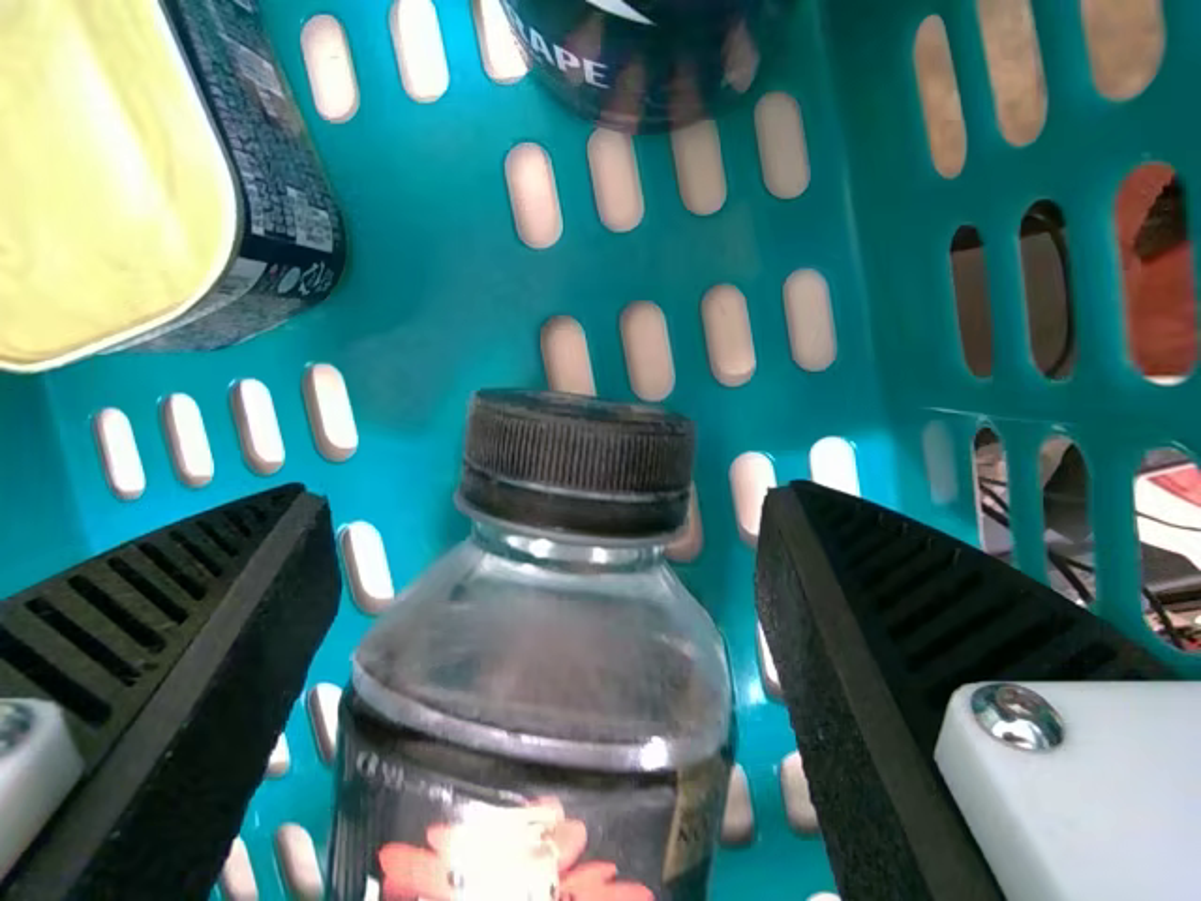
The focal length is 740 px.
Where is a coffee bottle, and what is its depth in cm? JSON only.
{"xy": [535, 714], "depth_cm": 10.5}
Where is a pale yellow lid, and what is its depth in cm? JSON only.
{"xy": [94, 169], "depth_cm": 11.3}
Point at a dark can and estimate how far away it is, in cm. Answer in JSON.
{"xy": [629, 57], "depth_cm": 11.0}
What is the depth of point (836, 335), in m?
0.160
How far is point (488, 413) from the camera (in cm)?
11.7
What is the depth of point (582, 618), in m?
0.114
